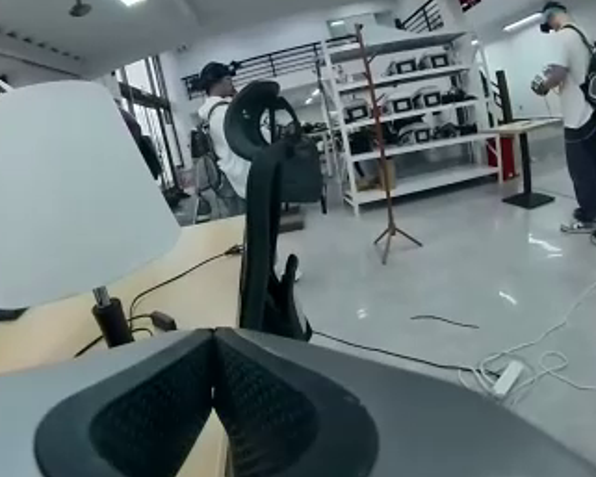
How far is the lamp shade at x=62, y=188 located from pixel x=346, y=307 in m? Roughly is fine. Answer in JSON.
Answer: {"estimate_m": 1.7}
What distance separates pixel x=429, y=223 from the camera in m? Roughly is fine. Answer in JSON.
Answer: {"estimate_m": 2.6}
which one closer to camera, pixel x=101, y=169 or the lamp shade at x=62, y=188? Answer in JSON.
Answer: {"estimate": "lamp shade at x=62, y=188"}
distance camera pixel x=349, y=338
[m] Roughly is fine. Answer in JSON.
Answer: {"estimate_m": 1.5}
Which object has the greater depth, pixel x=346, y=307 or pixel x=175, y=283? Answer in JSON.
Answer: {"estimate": "pixel x=346, y=307"}
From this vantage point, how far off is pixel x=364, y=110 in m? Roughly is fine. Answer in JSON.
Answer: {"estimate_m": 3.0}
